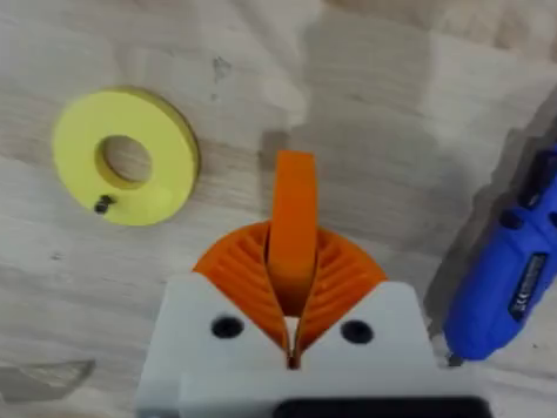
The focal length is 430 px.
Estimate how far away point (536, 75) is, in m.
0.254
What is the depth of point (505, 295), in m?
0.275
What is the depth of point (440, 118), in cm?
26.7
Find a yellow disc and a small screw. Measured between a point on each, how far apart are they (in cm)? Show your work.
Yellow disc: at (125, 112), depth ≈ 25.5 cm
Small screw: at (106, 200), depth ≈ 27.8 cm
Gap in the image plane ≈ 5.6 cm
Depth gap = 27.8 − 25.5 = 2.3 cm
Straight-line distance = √(gap in the image plane² + depth gap²) = √(5.6² + 2.3²) = 6.1 cm
